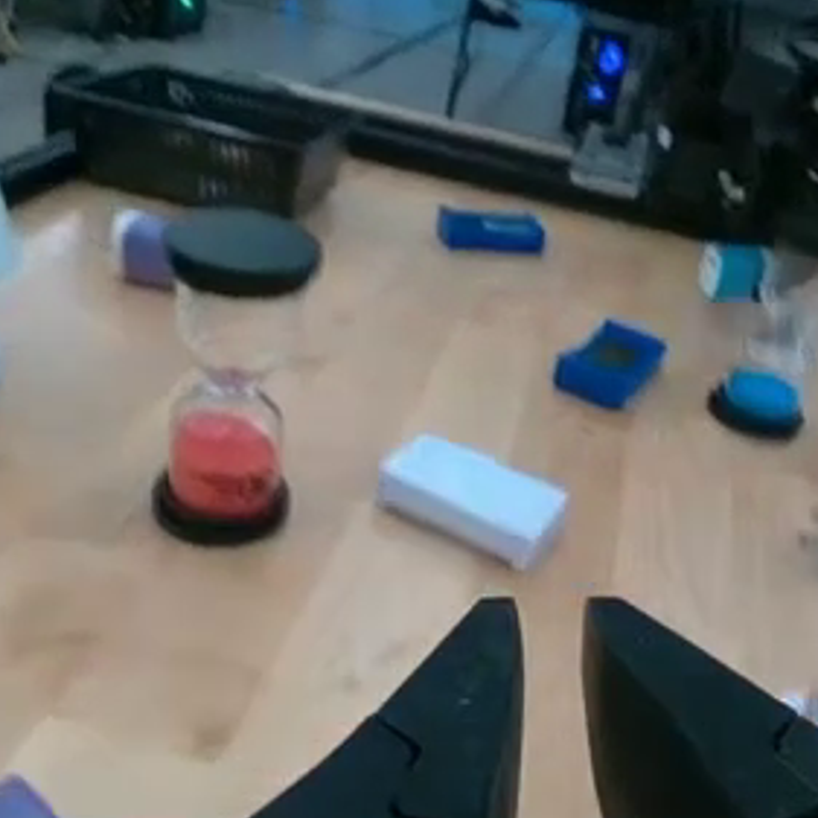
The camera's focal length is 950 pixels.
Q1. If I poke the right side of the red-sand hourglass, as seen in the image, does it move closer to the white block at pixel (452, 487)?
A1. no

Q2. If the red-sand hourglass is dragged toward the white block at pixel (452, 487), which side of the red-sand hourglass leads, left or right?
A2. right

